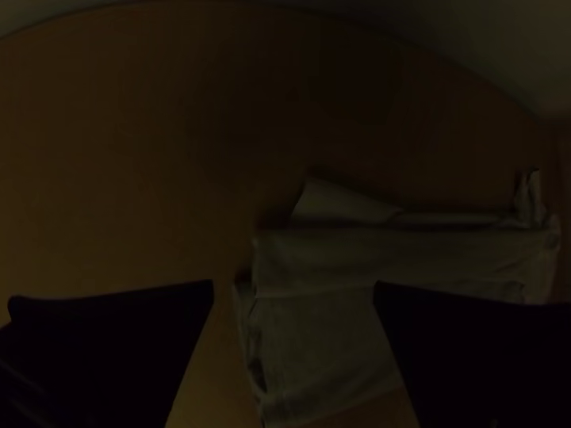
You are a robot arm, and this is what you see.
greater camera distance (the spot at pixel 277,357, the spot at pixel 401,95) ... spot at pixel 401,95
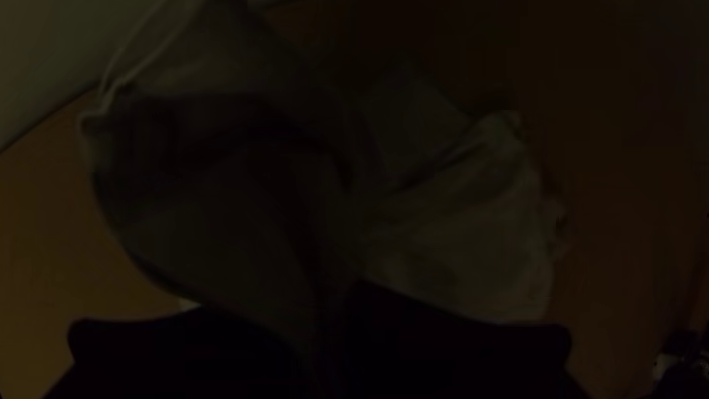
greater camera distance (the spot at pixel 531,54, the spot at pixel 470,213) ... spot at pixel 531,54
